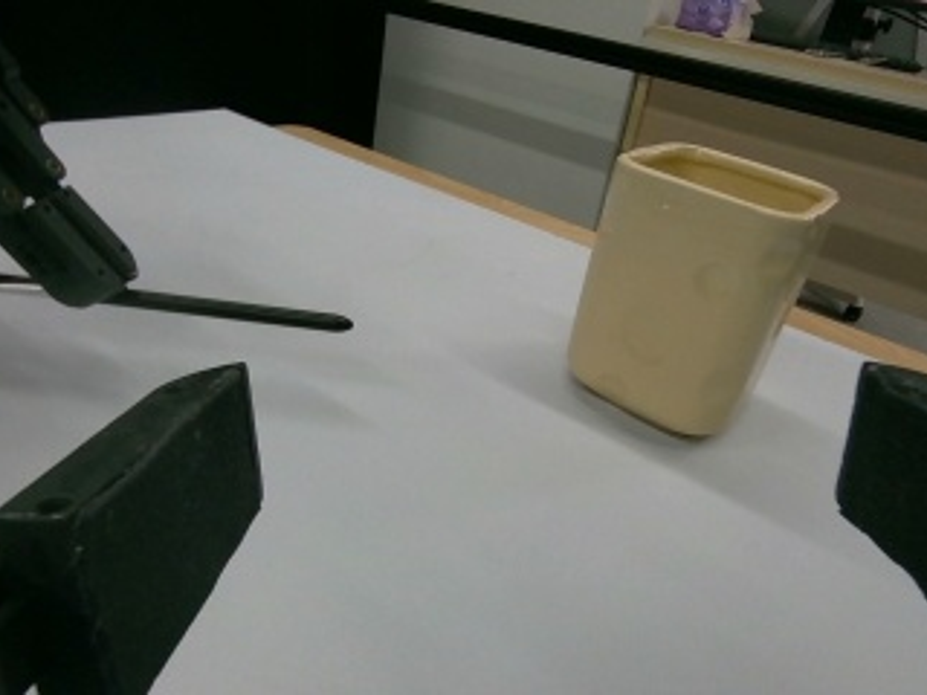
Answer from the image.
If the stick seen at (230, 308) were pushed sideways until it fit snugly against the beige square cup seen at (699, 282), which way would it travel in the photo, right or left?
Right
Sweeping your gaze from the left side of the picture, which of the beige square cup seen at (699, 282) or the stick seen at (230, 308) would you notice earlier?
The stick
